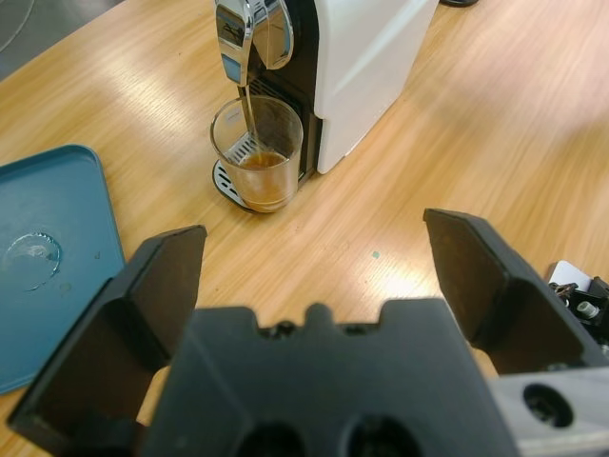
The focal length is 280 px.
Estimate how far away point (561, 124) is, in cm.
39.3
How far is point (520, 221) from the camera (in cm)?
33.9
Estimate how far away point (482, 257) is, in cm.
8.1
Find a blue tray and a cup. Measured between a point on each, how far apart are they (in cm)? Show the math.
Blue tray: pixel (60, 243), depth: about 29.0 cm
Cup: pixel (271, 143), depth: about 28.3 cm
Offset in the image plane: about 24.2 cm
Depth offset = 29.0 - 28.3 = 0.7 cm
Total distance = sqrt(offset in the image plane^2 + depth offset^2) = sqrt(24.2^2 + 0.7^2) = 24.2 cm
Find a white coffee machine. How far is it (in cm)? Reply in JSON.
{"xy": [335, 57], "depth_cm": 18.7}
